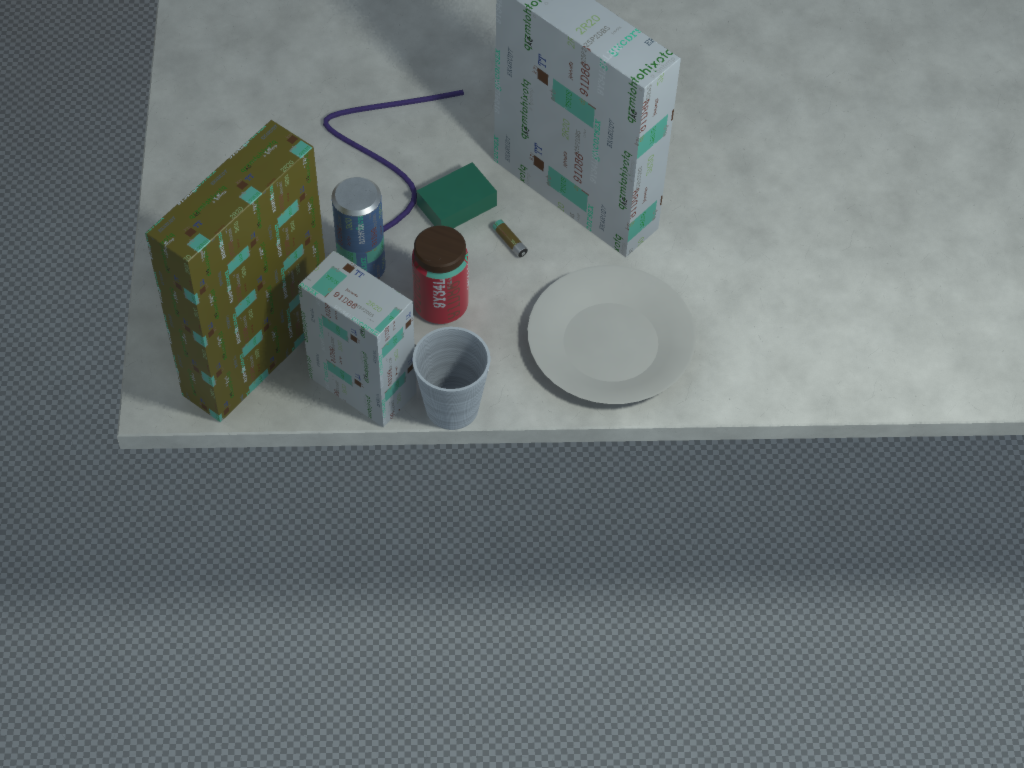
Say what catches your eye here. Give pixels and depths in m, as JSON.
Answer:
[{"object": "box", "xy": [585, 113], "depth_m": 2.086}]

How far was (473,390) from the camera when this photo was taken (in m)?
2.020

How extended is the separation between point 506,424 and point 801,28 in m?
0.682

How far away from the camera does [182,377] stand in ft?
6.789

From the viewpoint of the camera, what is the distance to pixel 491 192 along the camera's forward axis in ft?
7.324

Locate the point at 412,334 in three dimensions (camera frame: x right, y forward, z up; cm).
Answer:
(-10.2, 201.8, 5.1)

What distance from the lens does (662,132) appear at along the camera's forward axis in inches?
81.96

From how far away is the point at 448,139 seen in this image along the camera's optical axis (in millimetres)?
2308

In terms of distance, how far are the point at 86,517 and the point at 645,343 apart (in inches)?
45.88

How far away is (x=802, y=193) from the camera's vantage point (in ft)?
7.460

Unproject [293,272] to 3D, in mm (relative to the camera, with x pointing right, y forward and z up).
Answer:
(-227, 2039, 116)

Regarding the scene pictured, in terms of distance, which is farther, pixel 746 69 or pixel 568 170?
pixel 746 69

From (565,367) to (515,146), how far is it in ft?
0.921

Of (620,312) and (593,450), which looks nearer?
(620,312)

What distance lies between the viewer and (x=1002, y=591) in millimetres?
2930

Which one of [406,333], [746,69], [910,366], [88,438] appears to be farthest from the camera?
[88,438]

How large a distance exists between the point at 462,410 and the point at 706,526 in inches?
39.78

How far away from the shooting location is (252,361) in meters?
2.073
